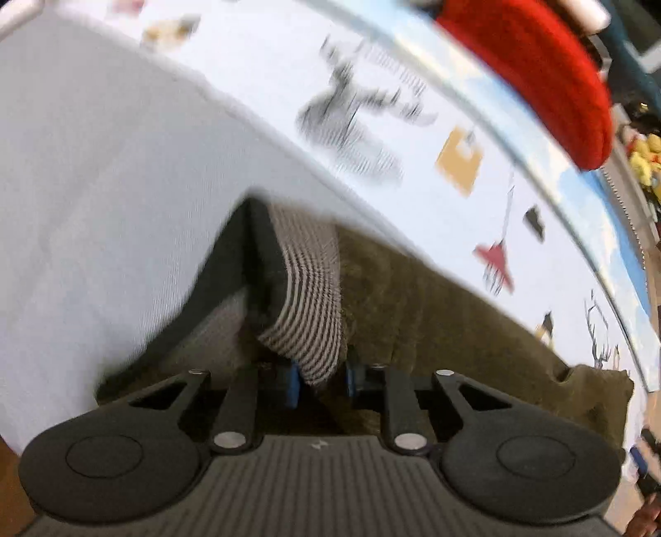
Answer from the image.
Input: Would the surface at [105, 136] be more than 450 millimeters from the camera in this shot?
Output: Nope.
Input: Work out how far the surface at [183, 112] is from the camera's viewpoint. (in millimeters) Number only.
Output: 232
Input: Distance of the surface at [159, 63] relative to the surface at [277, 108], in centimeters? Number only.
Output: 15
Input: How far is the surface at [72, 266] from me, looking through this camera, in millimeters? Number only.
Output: 165
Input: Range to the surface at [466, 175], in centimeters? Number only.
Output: 35
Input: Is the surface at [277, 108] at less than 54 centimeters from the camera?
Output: Yep.
